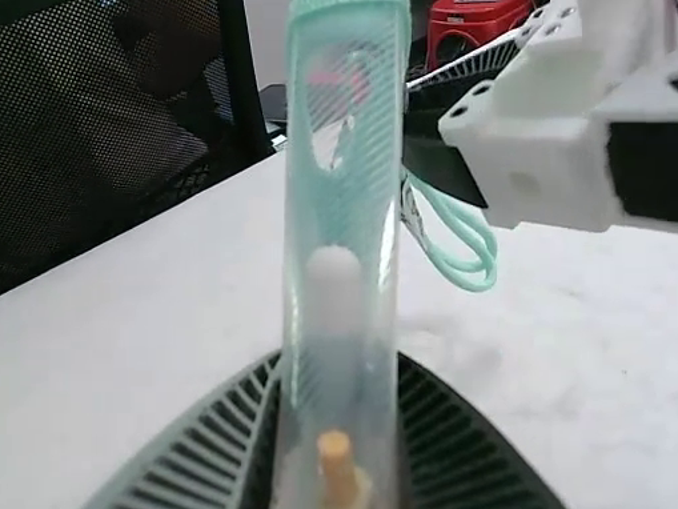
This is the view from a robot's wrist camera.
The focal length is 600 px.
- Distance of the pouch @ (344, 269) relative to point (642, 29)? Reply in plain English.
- approx 8.8 cm
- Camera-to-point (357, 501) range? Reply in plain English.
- About 12.7 cm.
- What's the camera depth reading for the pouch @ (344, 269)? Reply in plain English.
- That's 14.1 cm.
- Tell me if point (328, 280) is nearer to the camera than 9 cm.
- nope
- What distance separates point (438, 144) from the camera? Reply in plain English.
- Its depth is about 17.7 cm.
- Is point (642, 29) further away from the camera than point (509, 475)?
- yep
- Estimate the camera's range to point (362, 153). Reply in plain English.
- About 14.4 cm from the camera.
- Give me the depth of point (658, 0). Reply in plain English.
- Around 13.8 cm.
